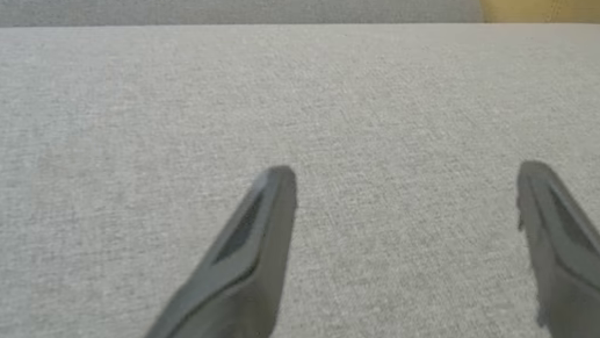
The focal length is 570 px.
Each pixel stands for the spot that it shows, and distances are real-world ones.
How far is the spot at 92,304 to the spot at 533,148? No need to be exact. 7in.
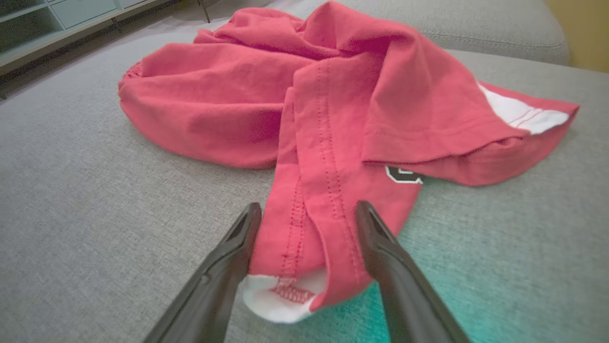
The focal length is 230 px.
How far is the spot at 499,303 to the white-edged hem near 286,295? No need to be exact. 3in.
